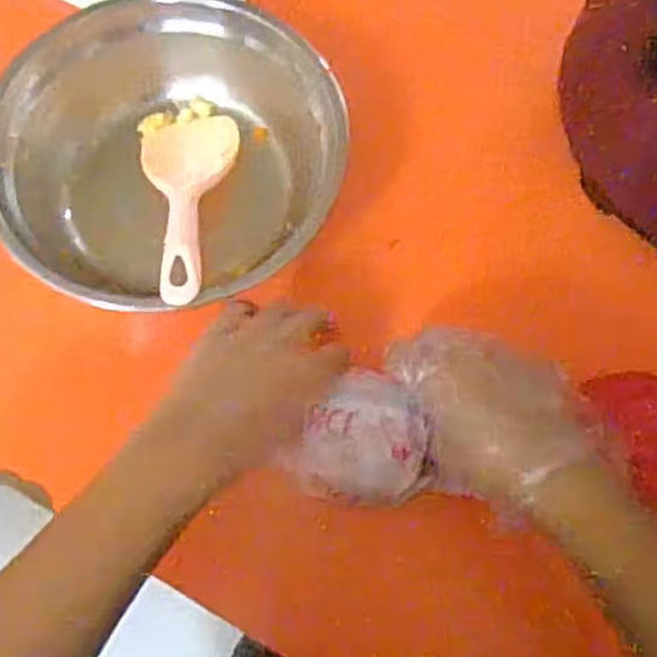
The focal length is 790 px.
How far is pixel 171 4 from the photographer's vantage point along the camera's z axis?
0.476 metres

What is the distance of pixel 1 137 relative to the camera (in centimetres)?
49.1

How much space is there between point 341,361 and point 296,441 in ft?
0.179

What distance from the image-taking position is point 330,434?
0.477 m

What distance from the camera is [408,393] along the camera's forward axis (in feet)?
1.553

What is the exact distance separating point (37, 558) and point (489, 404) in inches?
9.92

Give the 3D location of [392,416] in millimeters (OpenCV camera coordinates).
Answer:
(38, 52, 475)

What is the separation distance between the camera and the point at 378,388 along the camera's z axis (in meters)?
0.477

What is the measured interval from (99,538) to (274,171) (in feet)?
0.930

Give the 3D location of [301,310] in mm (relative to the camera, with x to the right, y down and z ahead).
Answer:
(-16, -12, 484)

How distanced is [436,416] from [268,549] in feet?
0.408

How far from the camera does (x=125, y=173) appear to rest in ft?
1.949

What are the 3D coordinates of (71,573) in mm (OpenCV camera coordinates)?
(-117, 111, 365)

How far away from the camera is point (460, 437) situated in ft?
1.527

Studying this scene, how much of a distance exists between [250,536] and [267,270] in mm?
159

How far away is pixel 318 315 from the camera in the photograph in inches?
19.08

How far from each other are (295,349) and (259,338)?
0.074 feet

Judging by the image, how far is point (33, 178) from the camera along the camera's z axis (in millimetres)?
526
